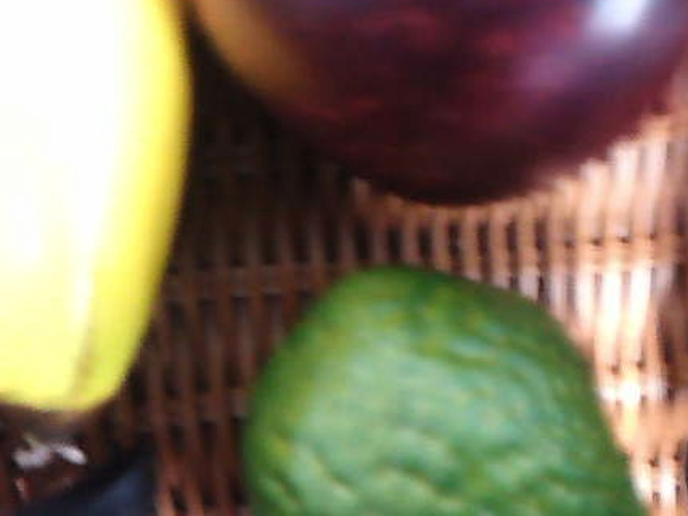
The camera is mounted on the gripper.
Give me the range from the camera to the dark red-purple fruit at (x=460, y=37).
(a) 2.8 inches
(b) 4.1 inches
a
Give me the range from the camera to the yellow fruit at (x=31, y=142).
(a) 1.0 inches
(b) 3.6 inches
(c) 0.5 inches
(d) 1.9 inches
b
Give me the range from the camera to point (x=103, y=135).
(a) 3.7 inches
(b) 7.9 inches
a
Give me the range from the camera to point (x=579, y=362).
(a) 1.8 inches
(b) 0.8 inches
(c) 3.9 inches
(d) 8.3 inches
c
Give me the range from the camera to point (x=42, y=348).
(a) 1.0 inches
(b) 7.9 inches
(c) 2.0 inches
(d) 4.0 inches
d
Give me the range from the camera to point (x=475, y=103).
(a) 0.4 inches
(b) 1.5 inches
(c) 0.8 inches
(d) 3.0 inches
d
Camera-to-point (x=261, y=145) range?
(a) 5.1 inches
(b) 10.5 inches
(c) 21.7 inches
a
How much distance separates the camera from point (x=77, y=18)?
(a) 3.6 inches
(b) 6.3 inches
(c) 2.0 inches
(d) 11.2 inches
a
